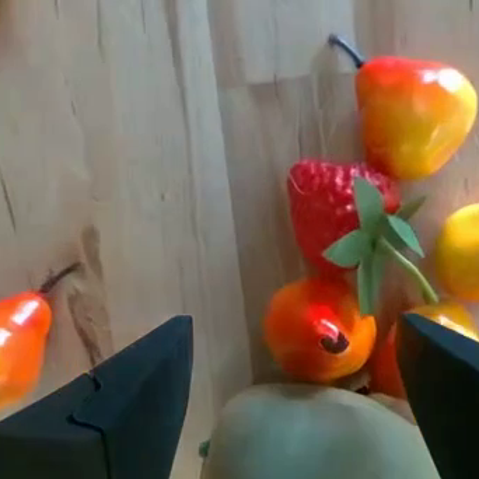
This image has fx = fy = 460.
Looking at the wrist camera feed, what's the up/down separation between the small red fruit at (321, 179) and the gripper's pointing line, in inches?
1.2 inches up

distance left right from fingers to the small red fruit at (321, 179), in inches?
0.2 inches right

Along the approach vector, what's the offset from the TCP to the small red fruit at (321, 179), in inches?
0.9 inches

